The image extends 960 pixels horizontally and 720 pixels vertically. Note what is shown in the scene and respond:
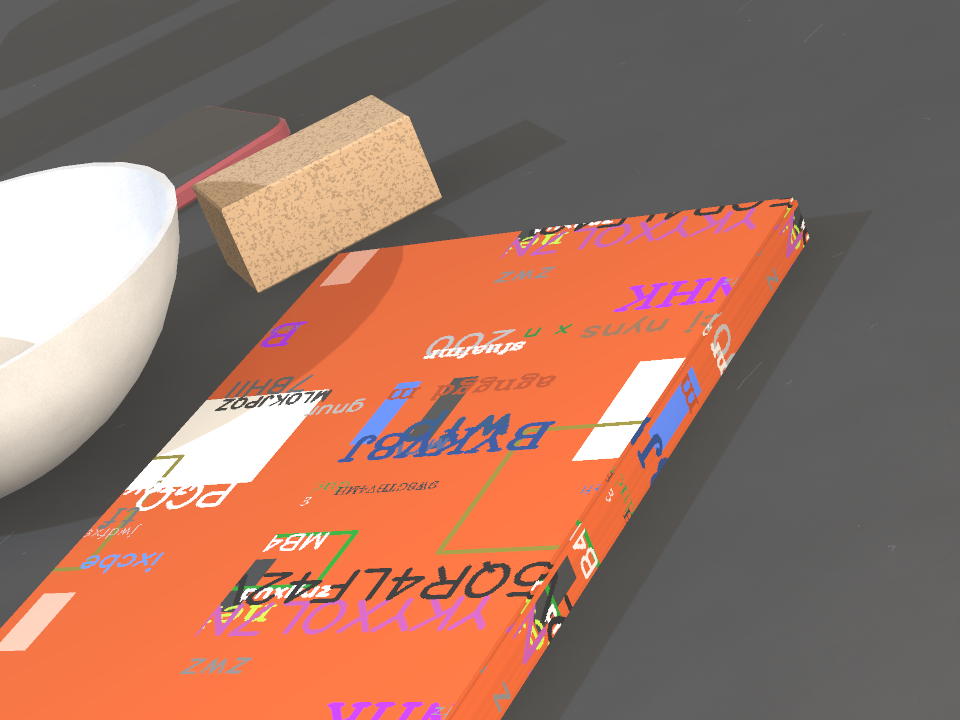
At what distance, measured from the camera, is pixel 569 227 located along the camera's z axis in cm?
80.8

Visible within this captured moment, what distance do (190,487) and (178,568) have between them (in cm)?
4.6

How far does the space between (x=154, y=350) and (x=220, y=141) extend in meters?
0.17

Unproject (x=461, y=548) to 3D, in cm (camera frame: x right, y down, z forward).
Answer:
(-0.5, 4.9, 65.4)

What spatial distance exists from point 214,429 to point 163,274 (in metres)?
0.06

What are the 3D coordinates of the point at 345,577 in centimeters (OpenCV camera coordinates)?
(-3.5, 5.7, 66.3)

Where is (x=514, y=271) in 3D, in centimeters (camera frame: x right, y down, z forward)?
(1.1, -2.8, 79.3)

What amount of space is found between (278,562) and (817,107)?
0.28 meters

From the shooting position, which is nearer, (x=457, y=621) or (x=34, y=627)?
(x=457, y=621)

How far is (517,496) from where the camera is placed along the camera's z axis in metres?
0.67

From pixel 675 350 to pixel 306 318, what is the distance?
159 millimetres

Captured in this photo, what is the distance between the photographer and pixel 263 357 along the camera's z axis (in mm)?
806

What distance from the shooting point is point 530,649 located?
620 millimetres

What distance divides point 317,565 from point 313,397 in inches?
4.03

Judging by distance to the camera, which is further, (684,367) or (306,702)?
(684,367)

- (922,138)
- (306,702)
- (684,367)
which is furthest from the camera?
(922,138)

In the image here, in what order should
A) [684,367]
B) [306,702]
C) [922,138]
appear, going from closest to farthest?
[306,702], [684,367], [922,138]

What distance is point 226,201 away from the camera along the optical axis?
0.88m

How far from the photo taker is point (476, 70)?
1.01 meters

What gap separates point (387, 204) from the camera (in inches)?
35.44

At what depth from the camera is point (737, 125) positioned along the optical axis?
2.851 feet

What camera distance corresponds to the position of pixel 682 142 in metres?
0.87

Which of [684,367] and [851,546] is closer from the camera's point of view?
[851,546]
